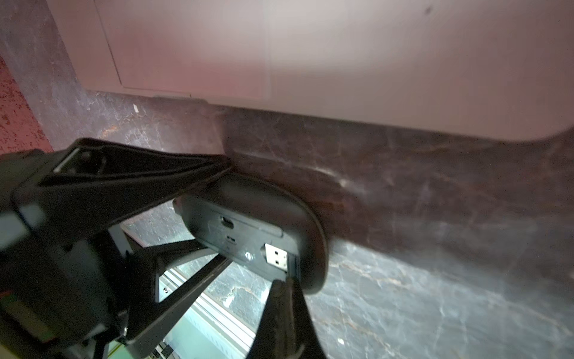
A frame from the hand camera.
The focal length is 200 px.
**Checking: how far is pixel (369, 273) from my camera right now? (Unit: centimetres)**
Approximately 11 centimetres.

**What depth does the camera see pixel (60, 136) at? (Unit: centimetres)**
37 centimetres or so.

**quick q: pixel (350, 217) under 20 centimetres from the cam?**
Yep

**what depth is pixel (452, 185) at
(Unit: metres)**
Roughly 0.07 metres from the viewpoint.

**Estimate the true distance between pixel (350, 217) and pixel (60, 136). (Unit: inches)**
Around 21 inches, point to point.

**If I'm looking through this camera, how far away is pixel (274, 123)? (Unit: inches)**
Roughly 4 inches from the viewpoint.

